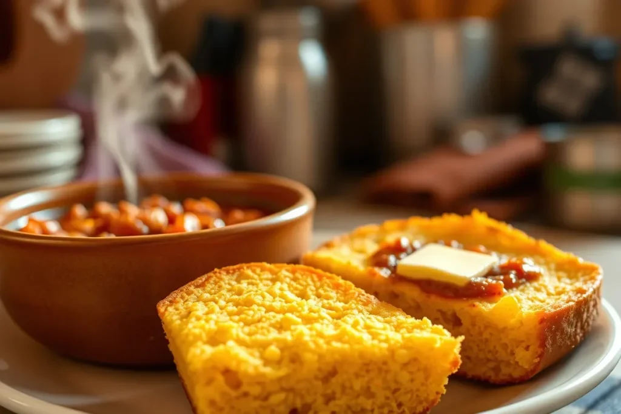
In camera coordinates, the purple cloth at (144, 146) has a depth of 71.4 cm.
